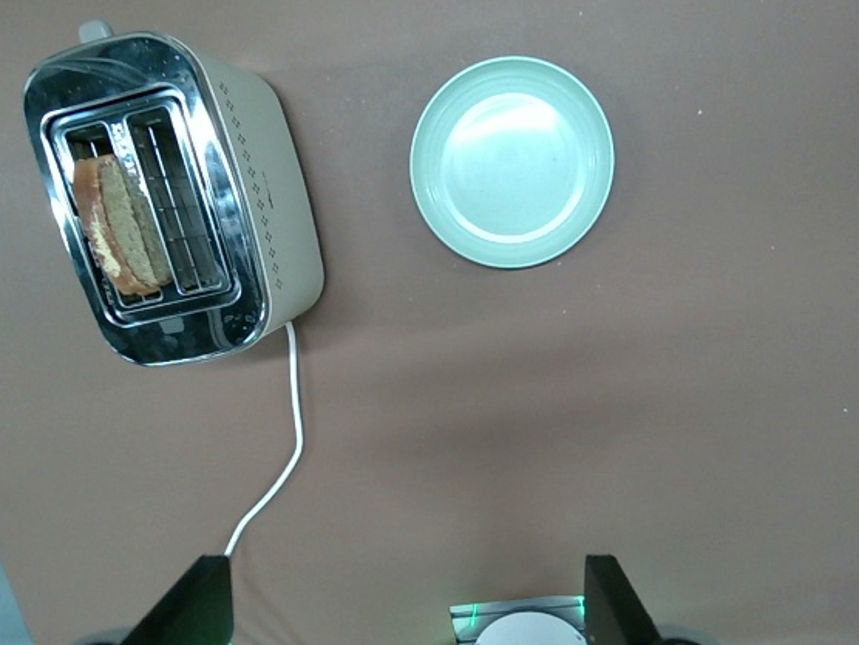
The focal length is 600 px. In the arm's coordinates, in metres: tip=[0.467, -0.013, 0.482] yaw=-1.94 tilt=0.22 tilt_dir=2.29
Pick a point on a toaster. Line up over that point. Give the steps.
Toaster: at (193, 129)
Where the gripper would land: (485, 271)
Offset right in the image ≈ -0.209 m
Offset up in the image ≈ 0.138 m
Image right, in the arm's axes = (cos(yaw), sin(yaw)) = (cos(-1.94), sin(-1.94)) = (-0.361, -0.933)
Image up, in the arm's axes = (-sin(yaw), cos(yaw)) = (0.933, -0.361)
Move = offset right × image right + offset up × image up = -0.209 × (-0.361, -0.933) + 0.138 × (0.933, -0.361) = (0.204, 0.145) m
Target = tip + move = (0.467, -0.013) + (0.204, 0.145) = (0.671, 0.132) m
Distance to move = √(0.204² + 0.145²) = 0.250 m
Lined up already (within 0.02 m)? 0.250 ≥ 0.02, so no
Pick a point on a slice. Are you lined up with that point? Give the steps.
Slice: at (115, 214)
Where the gripper would land: (485, 271)
Offset right in the image ≈ -0.260 m
Offset up in the image ≈ 0.079 m
Image right, in the arm's axes = (cos(yaw), sin(yaw)) = (cos(-1.94), sin(-1.94)) = (-0.361, -0.933)
Image up, in the arm's axes = (-sin(yaw), cos(yaw)) = (0.933, -0.361)
Move = offset right × image right + offset up × image up = -0.260 × (-0.361, -0.933) + 0.079 × (0.933, -0.361) = (0.168, 0.214) m
Target = tip + move = (0.467, -0.013) + (0.168, 0.214) = (0.635, 0.201) m
Distance to move = √(0.168² + 0.214²) = 0.272 m
Lined up (within 0.02 m)? 0.272 ≥ 0.02, so no
